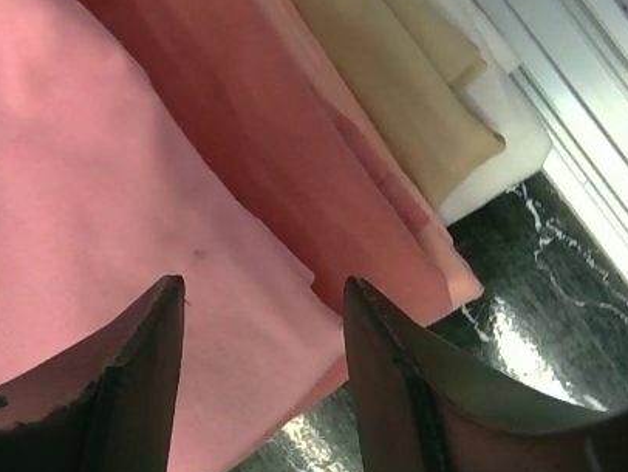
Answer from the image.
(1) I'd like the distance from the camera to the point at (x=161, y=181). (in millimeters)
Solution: Around 156 millimeters.
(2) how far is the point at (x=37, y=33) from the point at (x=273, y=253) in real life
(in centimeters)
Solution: ~8.1 centimeters
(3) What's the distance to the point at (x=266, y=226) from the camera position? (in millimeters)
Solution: It's about 171 millimeters away.
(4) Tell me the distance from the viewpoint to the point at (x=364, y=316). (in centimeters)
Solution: Somewhere near 12.2 centimeters.
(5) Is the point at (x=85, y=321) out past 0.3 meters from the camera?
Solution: No.
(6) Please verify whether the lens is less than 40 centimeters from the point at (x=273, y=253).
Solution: Yes.
